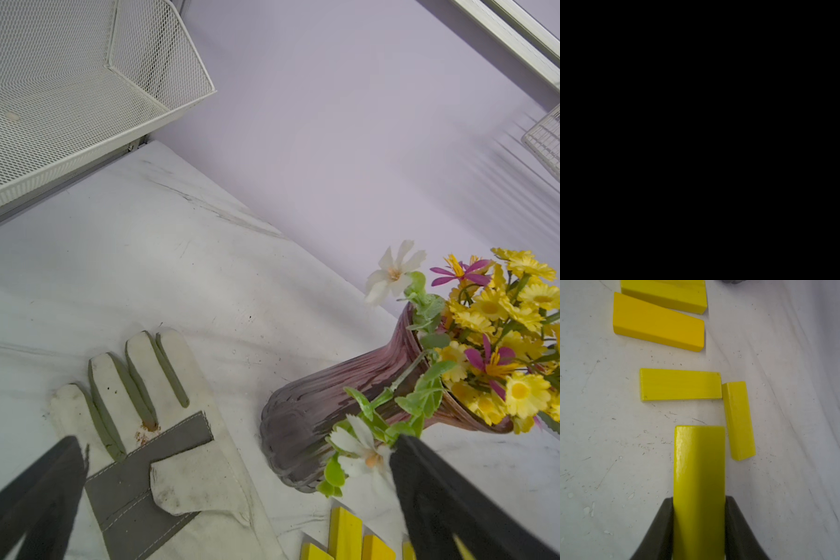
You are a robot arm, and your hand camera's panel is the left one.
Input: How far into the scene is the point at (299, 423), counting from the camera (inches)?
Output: 12.5
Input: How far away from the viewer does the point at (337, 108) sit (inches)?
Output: 19.3
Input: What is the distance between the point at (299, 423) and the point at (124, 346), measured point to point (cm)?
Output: 19.9
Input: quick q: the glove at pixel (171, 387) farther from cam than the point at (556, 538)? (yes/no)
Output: no
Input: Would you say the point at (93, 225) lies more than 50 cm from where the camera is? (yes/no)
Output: no
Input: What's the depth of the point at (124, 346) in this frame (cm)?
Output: 32.5
